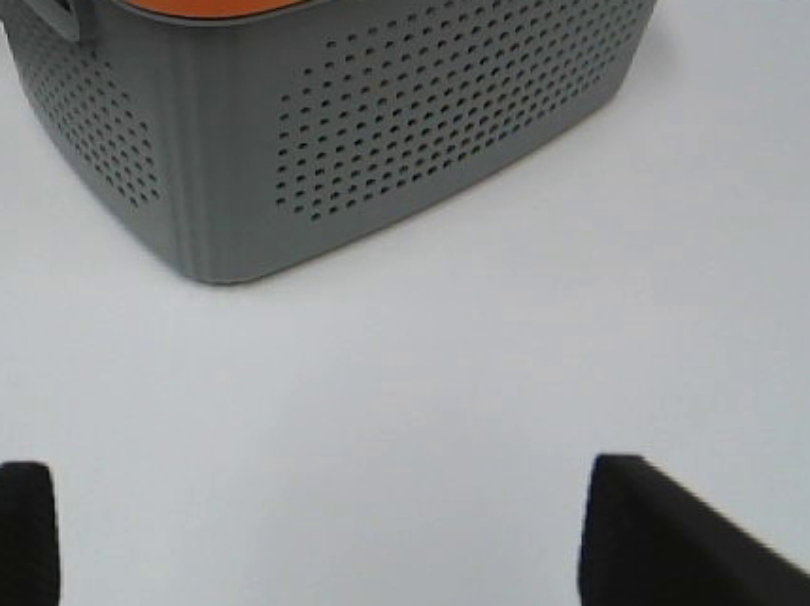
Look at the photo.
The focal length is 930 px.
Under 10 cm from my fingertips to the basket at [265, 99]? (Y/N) N
